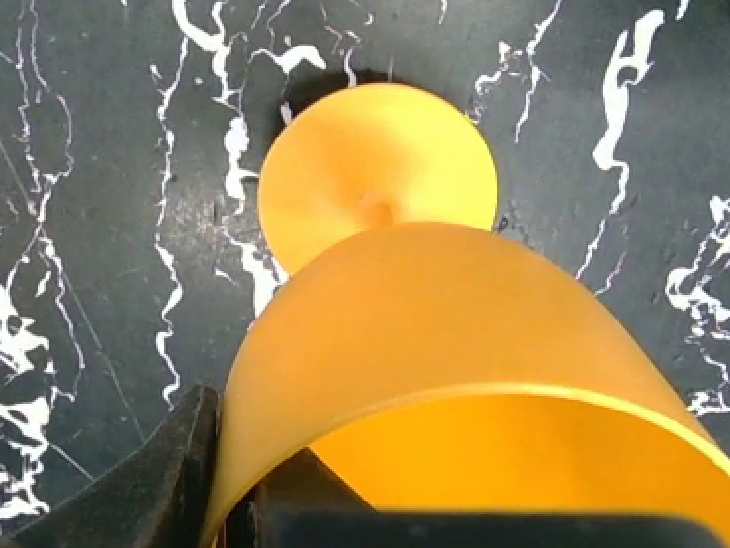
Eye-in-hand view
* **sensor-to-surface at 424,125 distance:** 23.7 cm
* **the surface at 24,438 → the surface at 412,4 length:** 22.7 cm
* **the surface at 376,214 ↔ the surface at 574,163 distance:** 8.1 cm
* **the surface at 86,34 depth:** 25.0 cm
